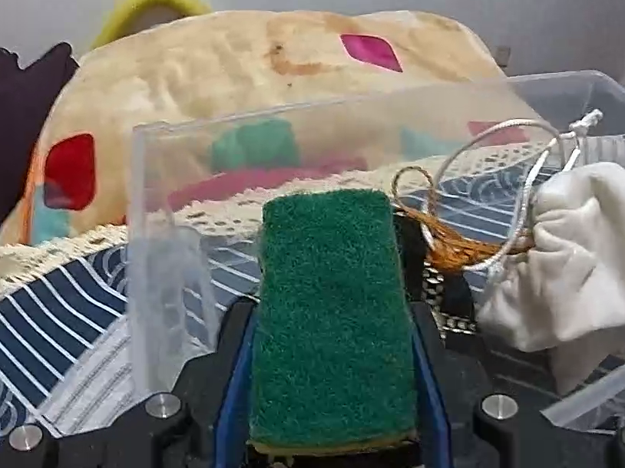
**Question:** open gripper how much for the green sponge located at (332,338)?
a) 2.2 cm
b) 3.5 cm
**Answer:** b) 3.5 cm

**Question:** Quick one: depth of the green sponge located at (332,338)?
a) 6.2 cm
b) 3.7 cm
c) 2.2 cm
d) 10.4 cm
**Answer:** d) 10.4 cm

